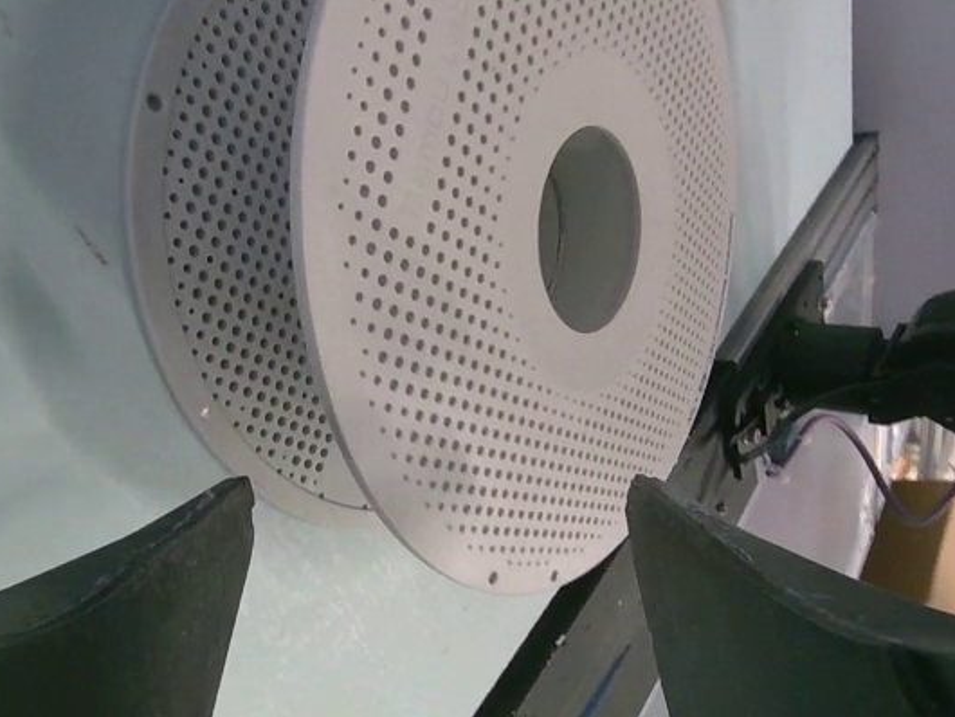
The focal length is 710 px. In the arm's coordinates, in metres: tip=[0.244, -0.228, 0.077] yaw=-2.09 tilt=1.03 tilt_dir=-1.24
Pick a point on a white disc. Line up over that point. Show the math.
White disc: at (510, 328)
Going straight down, the gripper lands at: (424, 486)
Error right in the picture ≈ 0.029 m
Error up in the picture ≈ 0.032 m
Picture right, in the arm's axes = (cos(yaw), sin(yaw)) = (cos(-2.09), sin(-2.09)) = (-0.496, -0.868)
Picture up, in the arm's axes = (-sin(yaw), cos(yaw)) = (0.868, -0.496)
Move = error right × picture right + error up × picture up = 0.029 × (-0.496, -0.868) + 0.032 × (0.868, -0.496) = (0.013, -0.041) m
Goal = tip + move = (0.244, -0.228) + (0.013, -0.041) = (0.257, -0.269) m
Length of the move = √(0.013² + (-0.041)²) = 0.043 m
Already lined up (within 0.02 m)? 0.043 ≥ 0.02, so no
